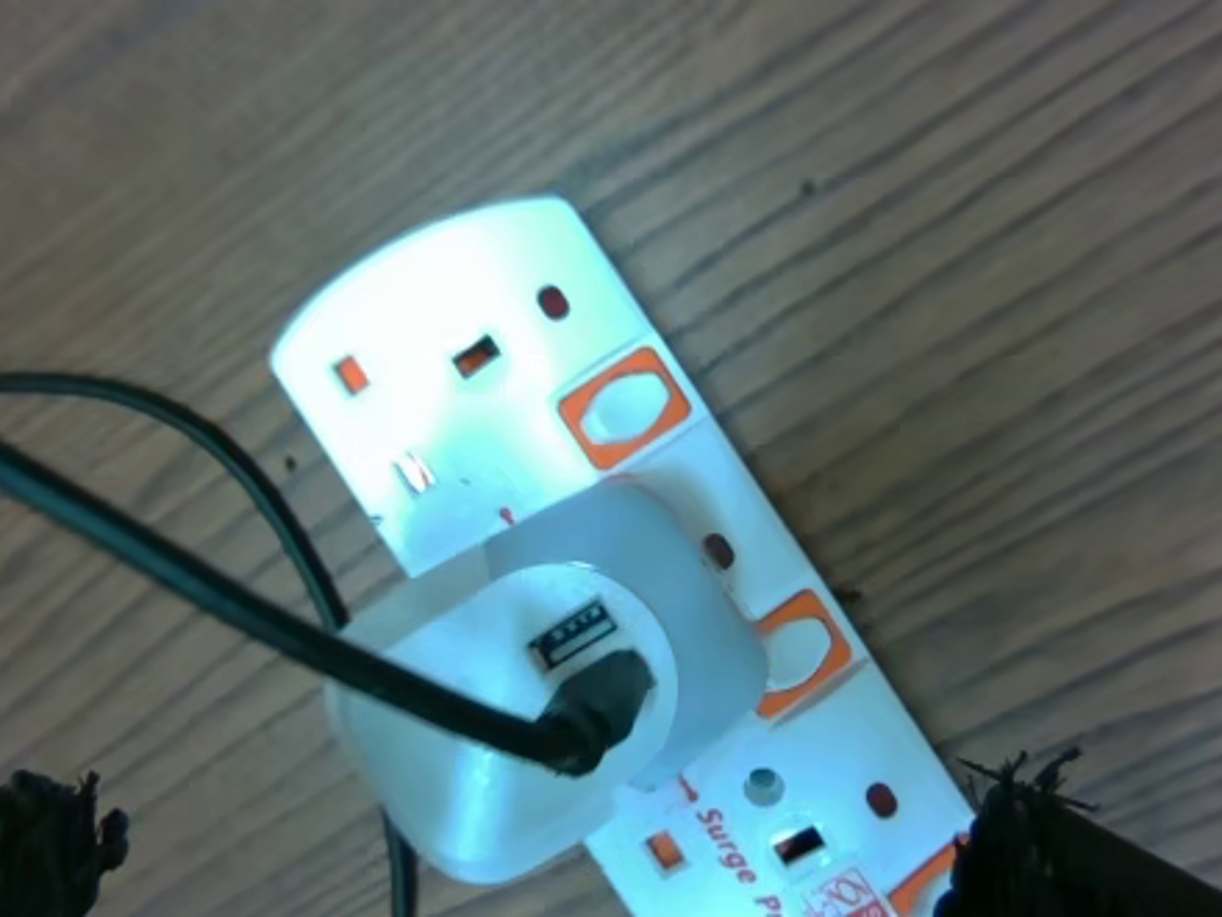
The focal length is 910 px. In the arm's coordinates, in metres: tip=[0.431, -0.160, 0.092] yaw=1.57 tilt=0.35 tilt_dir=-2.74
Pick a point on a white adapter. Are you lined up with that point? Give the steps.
White adapter: at (565, 504)
Spot straight below the gripper: (551, 775)
Gap right in the picture ~ -0.003 m
Gap up in the picture ~ 0.028 m
Picture right, in the arm's axes = (cos(yaw), sin(yaw)) = (cos(1.57), sin(1.57)) = (0.001, 1.000)
Picture up, in the arm's axes = (-sin(yaw), cos(yaw)) = (-1.000, 0.001)
Move = gap right * picture right + gap up * picture up = -0.003 * (0.001, 1.000) + 0.028 * (-1.000, 0.001) = (-0.028, -0.003) m
New position = tip + move = (0.431, -0.160) + (-0.028, -0.003) = (0.403, -0.163) m
Distance to move = sqrt((-0.028)**2 + (-0.003)**2) = 0.028 m
Lined up (within 0.02 m)? 0.028 >= 0.02, so no
